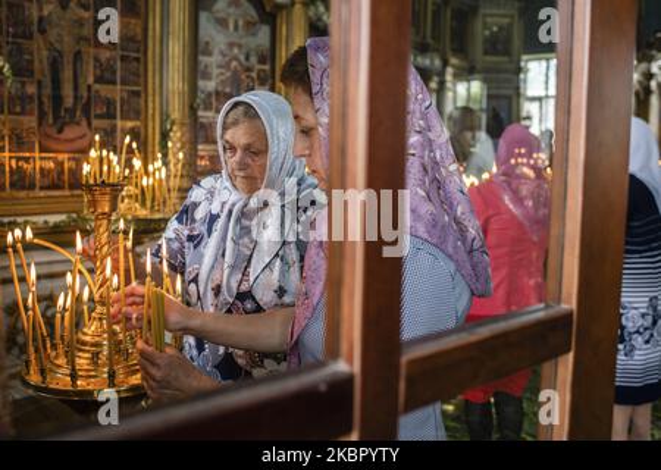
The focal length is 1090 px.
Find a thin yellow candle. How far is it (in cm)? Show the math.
Position in the image: (74, 303)
Edges: (71, 366), (78, 232)
Apparent size = sqrt((78 - 71)^2 + (366 - 232)^2) = 134 px
Physical size ≈ 27.9 cm
Distance from the camera = focal length * physical size / apparent size = 1090 * 27.9 / 134 = 226.9 cm
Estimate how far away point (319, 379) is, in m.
1.45
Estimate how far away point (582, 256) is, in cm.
171.2
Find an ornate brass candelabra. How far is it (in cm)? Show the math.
Position in the image: (96, 335)
Edges: (82, 398), (110, 184)
Apparent size = sqrt((110 - 82)^2 + (398 - 184)^2) = 216 px
Physical size ≈ 47.4 cm
Distance from the camera = focal length * physical size / apparent size = 1090 * 47.4 / 216 = 239.2 cm
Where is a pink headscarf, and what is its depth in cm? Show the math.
Position in the image: (422, 179)
Edges: (325, 38), (475, 294)
Apparent size = sqrt((475 - 325)^2 + (294 - 38)^2) = 297 px
Physical size ≈ 62.1 cm
Distance from the camera = focal length * physical size / apparent size = 1090 * 62.1 / 297 = 227.9 cm
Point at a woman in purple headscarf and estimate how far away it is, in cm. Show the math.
Position in the image: (429, 238)
Edges: (326, 38), (444, 435)
Apparent size = sqrt((444 - 326)^2 + (435 - 38)^2) = 414 px
Physical size ≈ 86.1 cm
Distance from the camera = focal length * physical size / apparent size = 1090 * 86.1 / 414 = 226.7 cm
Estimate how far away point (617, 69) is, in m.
1.75
